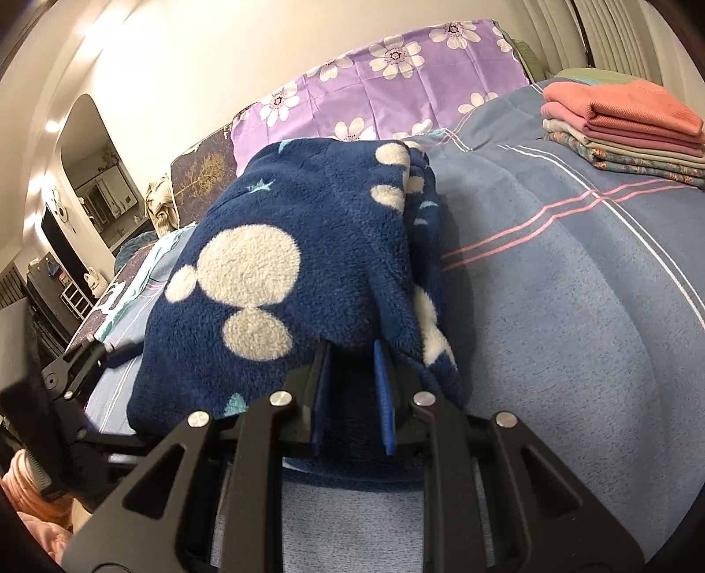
Along the viewing direction, how far away is the surface at 240,258, in cm? Tell me briefly. Maybe 14.6 cm.
How much is the distance from the surface at 533,135 to the surface at 240,258, in cm? Answer in a sentence. My estimate is 59.6 cm.
Estimate the camera's range to the surface at 533,135. Answer in cm. Tell me briefly. About 41.2 cm from the camera.
the depth at the surface at 407,213, in cm? Answer in a sentence. It's 16.4 cm away.
